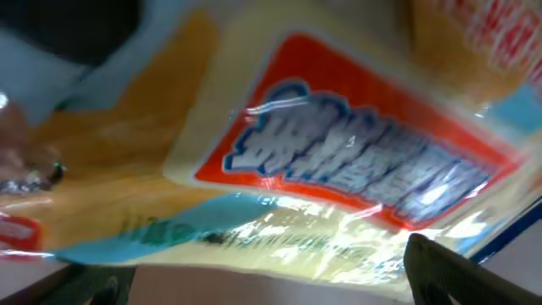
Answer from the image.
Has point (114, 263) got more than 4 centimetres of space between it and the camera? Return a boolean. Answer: True
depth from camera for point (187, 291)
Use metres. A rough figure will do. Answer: 0.14
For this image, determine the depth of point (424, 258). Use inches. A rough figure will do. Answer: 3
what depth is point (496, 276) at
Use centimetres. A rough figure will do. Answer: 6
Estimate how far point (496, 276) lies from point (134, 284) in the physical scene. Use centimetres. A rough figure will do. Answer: 14
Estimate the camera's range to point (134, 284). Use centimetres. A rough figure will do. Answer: 13
